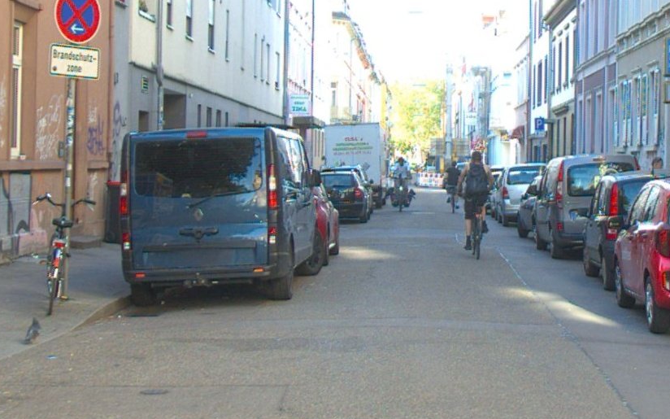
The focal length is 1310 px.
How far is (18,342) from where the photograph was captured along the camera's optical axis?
38.8 ft

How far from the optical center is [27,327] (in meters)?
12.8

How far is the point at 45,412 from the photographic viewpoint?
8139 mm

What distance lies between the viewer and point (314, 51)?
69675 millimetres

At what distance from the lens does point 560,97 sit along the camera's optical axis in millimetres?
57429

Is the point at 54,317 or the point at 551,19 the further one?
the point at 551,19

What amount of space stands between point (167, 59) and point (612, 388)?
2166 centimetres

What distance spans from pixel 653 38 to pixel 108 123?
1591cm

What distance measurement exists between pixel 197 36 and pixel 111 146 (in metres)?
9.91

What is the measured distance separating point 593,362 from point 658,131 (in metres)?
23.4

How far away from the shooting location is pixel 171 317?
13.8 m

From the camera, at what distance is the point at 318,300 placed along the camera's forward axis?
15116 millimetres

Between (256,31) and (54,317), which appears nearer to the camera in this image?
(54,317)

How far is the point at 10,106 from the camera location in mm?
18433

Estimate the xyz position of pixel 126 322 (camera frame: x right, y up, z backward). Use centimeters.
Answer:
(-210, -108, -1350)

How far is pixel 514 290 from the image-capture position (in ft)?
55.0

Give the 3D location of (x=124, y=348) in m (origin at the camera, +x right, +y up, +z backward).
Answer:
(-1.75, -1.11, -11.17)

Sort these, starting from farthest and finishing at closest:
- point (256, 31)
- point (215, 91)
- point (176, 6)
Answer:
point (256, 31)
point (215, 91)
point (176, 6)

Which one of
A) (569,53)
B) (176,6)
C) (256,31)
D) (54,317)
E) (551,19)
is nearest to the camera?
(54,317)

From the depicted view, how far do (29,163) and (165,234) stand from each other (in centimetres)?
525

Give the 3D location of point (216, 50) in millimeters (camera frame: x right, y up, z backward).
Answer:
(-3298, 4245, -36910)

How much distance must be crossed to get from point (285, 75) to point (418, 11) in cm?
1195
